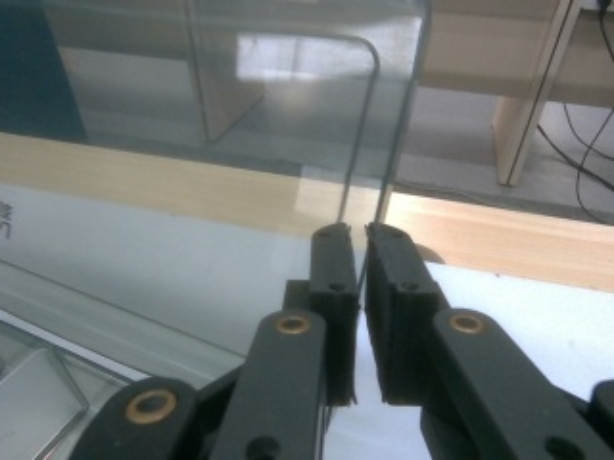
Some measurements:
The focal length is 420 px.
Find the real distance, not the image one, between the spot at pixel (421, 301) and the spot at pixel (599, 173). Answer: About 1877 mm.
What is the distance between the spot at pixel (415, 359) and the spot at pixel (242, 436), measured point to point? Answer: About 39 mm.
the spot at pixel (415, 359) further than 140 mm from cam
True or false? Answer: False.
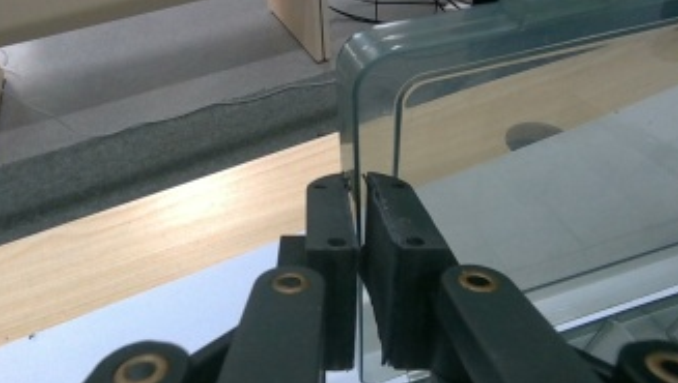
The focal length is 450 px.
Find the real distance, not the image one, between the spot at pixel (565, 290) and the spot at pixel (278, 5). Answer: About 1917 mm.
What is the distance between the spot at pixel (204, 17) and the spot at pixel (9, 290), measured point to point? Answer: About 1977 mm.
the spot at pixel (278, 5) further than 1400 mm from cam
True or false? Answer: True.
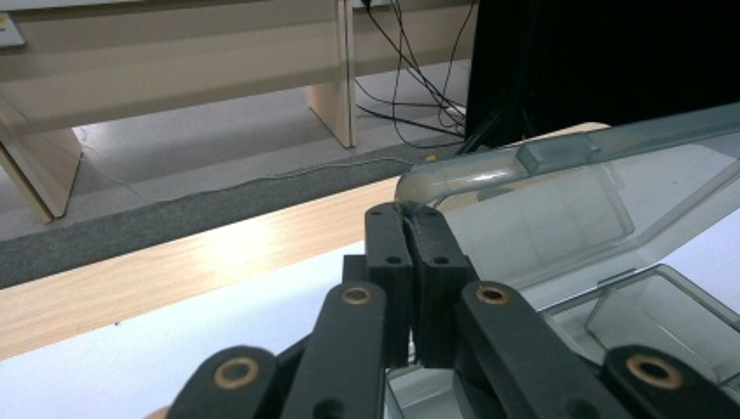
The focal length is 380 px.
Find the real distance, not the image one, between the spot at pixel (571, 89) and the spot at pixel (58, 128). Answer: About 1657 mm.
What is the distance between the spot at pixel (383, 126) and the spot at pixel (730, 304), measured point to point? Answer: About 1766 mm.
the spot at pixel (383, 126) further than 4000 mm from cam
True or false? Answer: False.
